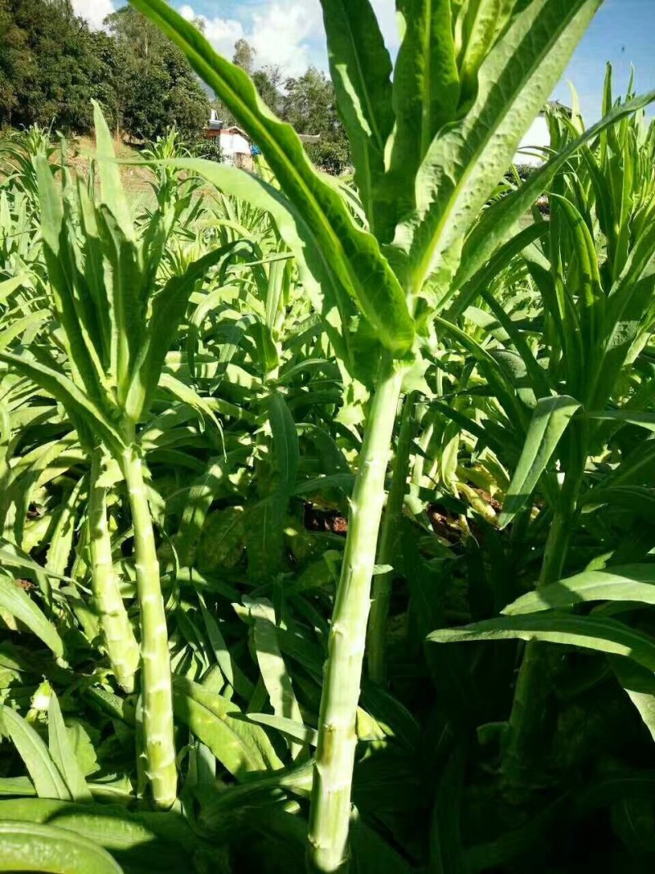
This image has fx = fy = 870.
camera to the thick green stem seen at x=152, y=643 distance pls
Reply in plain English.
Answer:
Roughly 89.5 centimeters.
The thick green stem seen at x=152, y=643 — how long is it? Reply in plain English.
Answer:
It measures roughly 37.3 centimeters.
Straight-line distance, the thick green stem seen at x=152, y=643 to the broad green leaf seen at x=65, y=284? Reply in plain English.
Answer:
About 37.4 centimeters.
